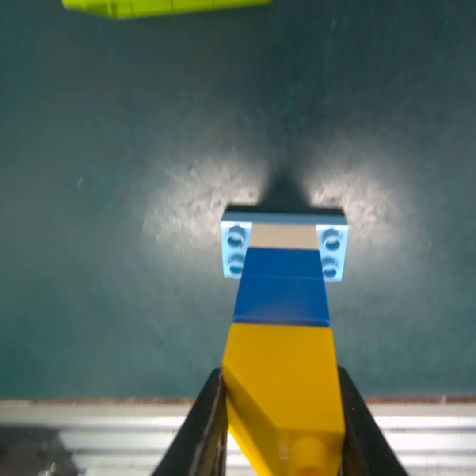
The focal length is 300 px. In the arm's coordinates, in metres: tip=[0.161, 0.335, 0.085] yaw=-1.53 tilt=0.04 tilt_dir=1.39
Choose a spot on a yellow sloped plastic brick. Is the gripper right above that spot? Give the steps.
Yellow sloped plastic brick: at (280, 371)
Where the gripper would land: (273, 388)
Gap right in the image ≈ 0.003 m
Gap up in the image ≈ 0.014 m
Image right, in the arm's axes = (cos(yaw), sin(yaw)) = (cos(-1.53), sin(-1.53)) = (0.041, -0.999)
Image up, in the arm's axes = (-sin(yaw), cos(yaw)) = (0.999, 0.041)
Move = gap right × image right + gap up × image up = 0.003 × (0.041, -0.999) + 0.014 × (0.999, 0.041) = (0.014, -0.002) m
Target = tip + move = (0.161, 0.335) + (0.014, -0.002) = (0.175, 0.333) m
Distance to move = √(0.014² + (-0.002)²) = 0.014 m
Lined up (within 0.02 m)? 0.014 < 0.02, so yes
